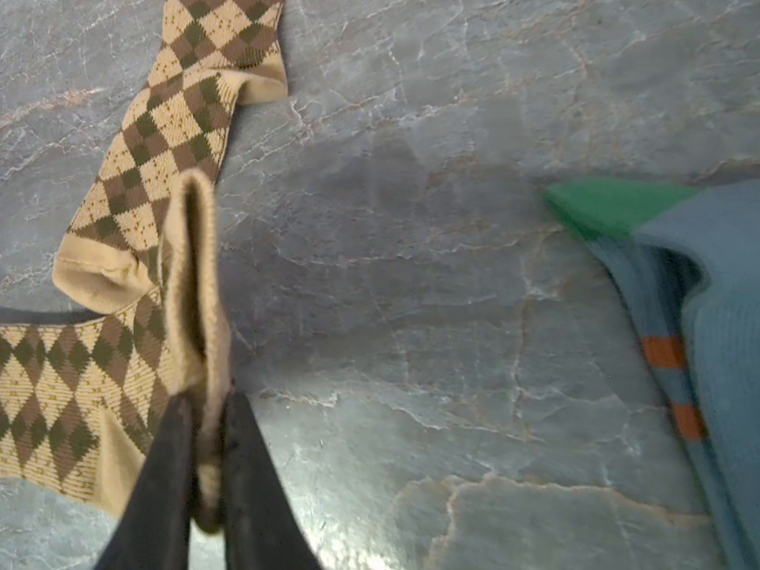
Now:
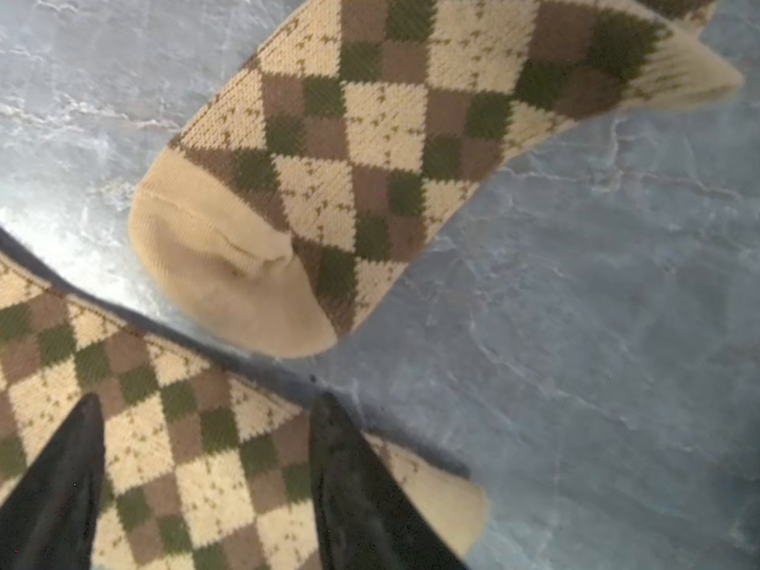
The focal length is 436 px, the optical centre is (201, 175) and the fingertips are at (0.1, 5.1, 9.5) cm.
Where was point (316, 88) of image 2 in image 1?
[127, 176]
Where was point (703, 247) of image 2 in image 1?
[377, 132]
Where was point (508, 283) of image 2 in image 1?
[285, 215]
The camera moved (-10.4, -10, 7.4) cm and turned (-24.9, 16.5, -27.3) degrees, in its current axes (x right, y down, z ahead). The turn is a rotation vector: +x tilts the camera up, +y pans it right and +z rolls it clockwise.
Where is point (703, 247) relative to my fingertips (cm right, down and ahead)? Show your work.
Match in image 1: (377, 132)
Lens distortion: small
With the camera's turn undone = (377, 132) rotated by (24.9, -16.5, 27.3) degrees = (302, 1)
Parallax in x = 302 - 703 = -401 px
Pixels from centre = 302 - 201 = 101 px
Depth = (focal length * move right - pixels from centre * move ahead) / parallax = (436 * (-10.4) - 101 * 7.4) / (-401) = (-4534.4 - 747.4) / (-401) = -5281.8 / (-401) = 13.2 cm
Right of the camera = (x - centre x) * depth / focal length = (703 - 201) * 13.2 / 436 = 15.2 cm
Down from the camera = (y - centre y) * depth / focal length = (247 - 175) * 13.2 / 436 = 2.2 cm
Offset = (right, down, depth) - fingertips = (15.2, 2.2, 13.2) - (0.1, 5.1, 9.5) = (15.1, -2.9, 3.7) cm
Between the fingers? no
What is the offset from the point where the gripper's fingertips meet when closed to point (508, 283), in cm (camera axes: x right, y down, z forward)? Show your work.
Match in image 1: (285, 215)
Lens distortion: small
With the camera's turn undone = (285, 215) rotated by (24.9, -16.5, 27.3) degrees = (180, 32)
Parallax in x = 180 - 508 = -328 px
Pixels from centre = 180 - 201 = -21 px
Depth = (focal length * move right - pixels from centre * move ahead) / parallax = (436 * (-10.4) - (-21) * 7.4) / (-328) = (-4534.4 - (-155.4)) / (-328) = -4379 / (-328) = 13.4 cm
Right of the camera ≈ 9.4 cm
Down from the camera ≈ 3.1 cm
Offset = (right, down, depth) - fingertips = (9.4, 3.1, 13.4) - (0.1, 5.1, 9.5) = (9.3, -2.0, 3.9) cm
Between the fingers? no
